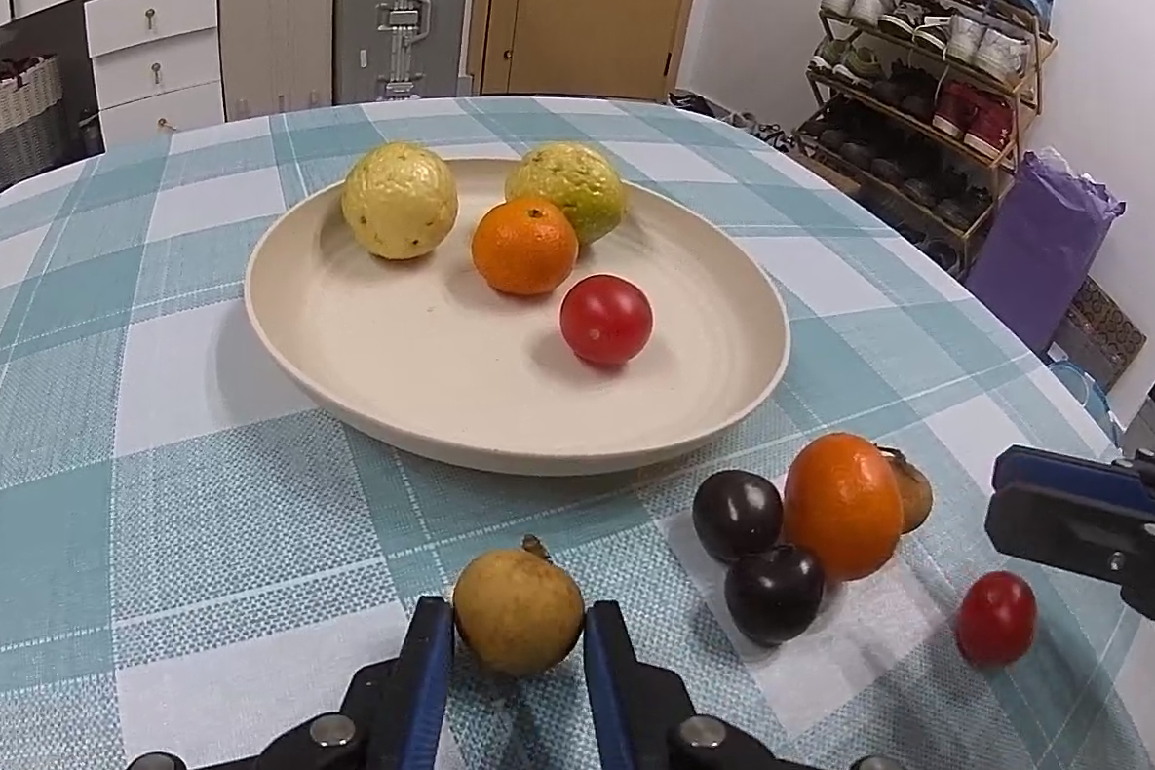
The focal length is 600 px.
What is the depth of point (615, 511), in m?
0.200
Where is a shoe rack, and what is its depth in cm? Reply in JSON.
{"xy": [925, 65], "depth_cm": 128.2}
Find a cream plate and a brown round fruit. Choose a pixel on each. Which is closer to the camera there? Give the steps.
Cream plate: at (438, 397), depth ~ 21.8 cm
Brown round fruit: at (518, 626), depth ~ 13.2 cm
Compare the depths: 13.2 < 21.8
Answer: brown round fruit
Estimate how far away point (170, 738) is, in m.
0.127
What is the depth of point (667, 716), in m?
0.082
